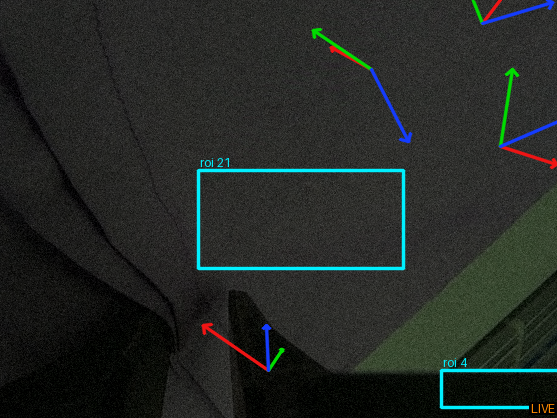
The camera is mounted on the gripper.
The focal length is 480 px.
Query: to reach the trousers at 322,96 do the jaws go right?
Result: Yes.
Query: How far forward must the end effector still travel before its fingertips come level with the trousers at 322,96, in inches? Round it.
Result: The trousers at 322,96: 2in.
